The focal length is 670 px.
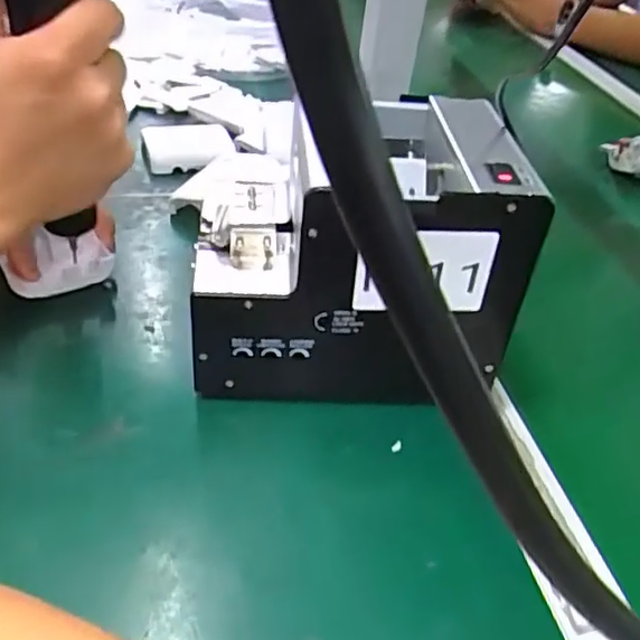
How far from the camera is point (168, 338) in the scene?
1.446ft

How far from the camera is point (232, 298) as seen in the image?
0.35 m

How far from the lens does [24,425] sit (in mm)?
371

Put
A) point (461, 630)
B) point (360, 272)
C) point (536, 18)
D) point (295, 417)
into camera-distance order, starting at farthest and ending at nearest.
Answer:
point (536, 18), point (295, 417), point (360, 272), point (461, 630)

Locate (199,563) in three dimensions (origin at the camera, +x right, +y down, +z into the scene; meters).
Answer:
(-0.061, 0.123, 0.338)

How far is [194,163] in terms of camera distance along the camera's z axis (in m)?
0.59

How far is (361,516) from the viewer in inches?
14.06

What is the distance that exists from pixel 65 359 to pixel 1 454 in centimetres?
7.6

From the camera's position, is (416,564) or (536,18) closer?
(416,564)

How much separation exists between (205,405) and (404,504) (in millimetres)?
130

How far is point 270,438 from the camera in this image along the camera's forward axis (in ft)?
1.28

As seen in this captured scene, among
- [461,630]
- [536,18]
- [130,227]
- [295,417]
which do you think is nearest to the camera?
[461,630]

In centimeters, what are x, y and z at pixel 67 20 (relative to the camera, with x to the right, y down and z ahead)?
(-12.1, -14.4, 32.0)

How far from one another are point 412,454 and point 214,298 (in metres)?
0.14

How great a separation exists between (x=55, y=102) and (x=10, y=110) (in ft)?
0.07

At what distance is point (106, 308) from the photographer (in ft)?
1.52

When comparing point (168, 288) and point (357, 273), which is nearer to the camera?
point (357, 273)

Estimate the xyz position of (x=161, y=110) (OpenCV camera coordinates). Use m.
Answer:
(-0.164, -0.217, 0.690)

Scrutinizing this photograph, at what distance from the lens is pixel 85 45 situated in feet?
1.07

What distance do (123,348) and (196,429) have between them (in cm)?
7.9

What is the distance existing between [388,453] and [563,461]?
0.765ft

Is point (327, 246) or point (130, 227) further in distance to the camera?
point (130, 227)

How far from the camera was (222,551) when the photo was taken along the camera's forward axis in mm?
343
